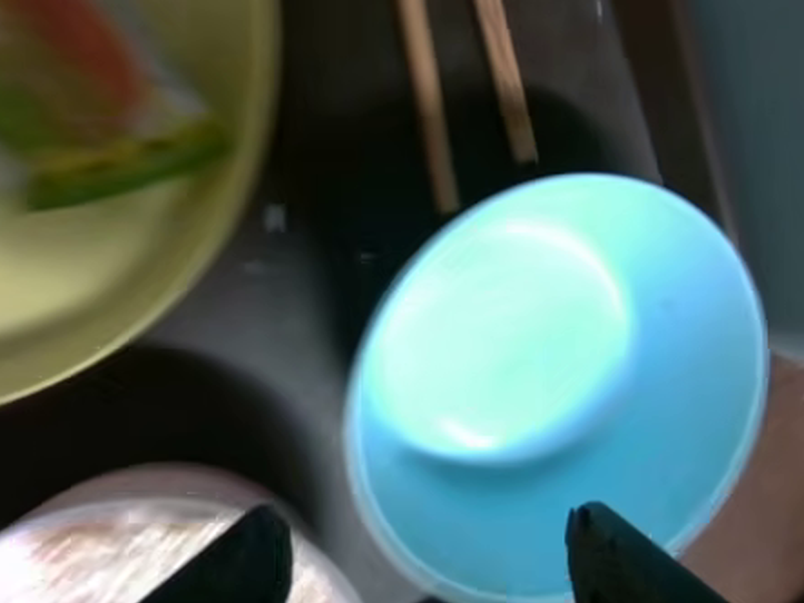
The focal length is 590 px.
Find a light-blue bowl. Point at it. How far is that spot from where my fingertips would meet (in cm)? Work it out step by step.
Where the fingertips would meet: pixel (417, 536), depth ≈ 9.5 cm
Light-blue bowl: pixel (558, 387), depth ≈ 19.9 cm
Forward = object depth - fingertip depth = 19.9 - 9.5 = 10.4 cm
Right of the fingertips ≈ 4.6 cm
Down from the fingertips ≈ -1.3 cm
Distance = √(forward² + right² + down²) = √(10.4² + 4.6² + (-1.3)²) = 11.4 cm
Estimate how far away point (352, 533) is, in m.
0.195
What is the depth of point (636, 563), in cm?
7.1
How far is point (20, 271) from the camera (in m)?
0.152
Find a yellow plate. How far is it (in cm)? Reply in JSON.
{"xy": [62, 280], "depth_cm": 15.4}
